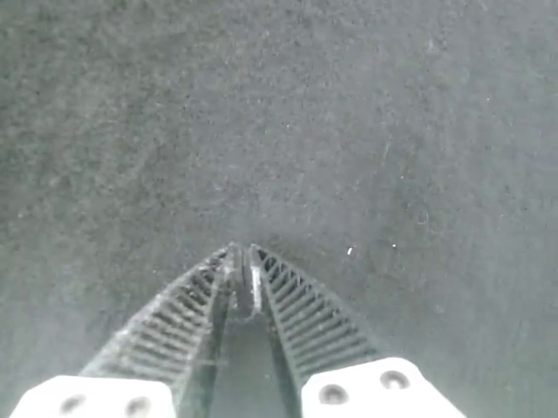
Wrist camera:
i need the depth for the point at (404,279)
The estimated depth of the point at (404,279) from the camera is 16.2cm.
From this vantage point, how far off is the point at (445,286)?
From the lens, the point at (445,286) is about 16.7cm away.
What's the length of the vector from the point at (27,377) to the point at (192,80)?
The estimated distance from the point at (192,80) to the point at (27,377) is 11.3cm.
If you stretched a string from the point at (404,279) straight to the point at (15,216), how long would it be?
Going straight from the point at (404,279) to the point at (15,216) covers 14.3cm.
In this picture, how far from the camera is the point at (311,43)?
Seen from the camera, the point at (311,43) lies at a depth of 16.1cm.
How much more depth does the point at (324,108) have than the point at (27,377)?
Depth-wise, the point at (324,108) exceeds the point at (27,377) by 3.6cm.
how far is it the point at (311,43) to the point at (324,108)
The point at (311,43) and the point at (324,108) are 2.7cm apart.
